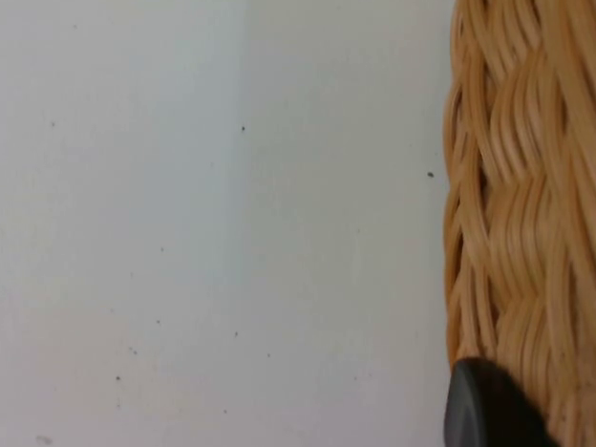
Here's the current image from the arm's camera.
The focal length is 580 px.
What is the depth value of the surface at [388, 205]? Estimated at 16.1 cm.
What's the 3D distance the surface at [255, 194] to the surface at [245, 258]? About 1.7 cm apart.
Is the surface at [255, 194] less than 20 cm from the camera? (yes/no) Yes.
